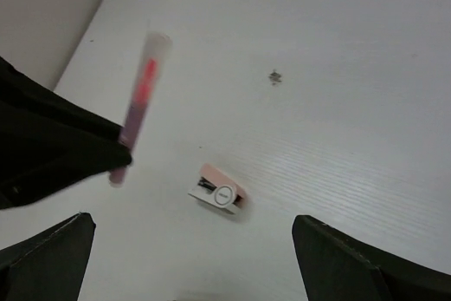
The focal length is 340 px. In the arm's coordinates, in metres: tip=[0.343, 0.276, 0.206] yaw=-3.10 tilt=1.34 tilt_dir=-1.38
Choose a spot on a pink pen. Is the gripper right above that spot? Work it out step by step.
Pink pen: at (138, 101)
Going straight down, the gripper lands at: (314, 280)
Error right in the image ≈ -0.034 m
Error up in the image ≈ 0.077 m
Image right, in the arm's axes = (cos(yaw), sin(yaw)) = (cos(-3.10), sin(-3.10)) = (-0.999, -0.042)
Image up, in the arm's axes = (-sin(yaw), cos(yaw)) = (0.042, -0.999)
Move = error right · image right + error up · image up = -0.034 · (-0.999, -0.042) + 0.077 · (0.042, -0.999) = (0.037, -0.075) m
New position = tip + move = (0.343, 0.276) + (0.037, -0.075) = (0.380, 0.201) m
Length of the move = √(0.037² + (-0.075)²) = 0.084 m
Lined up (within 0.02 m)? 0.084 ≥ 0.02, so no
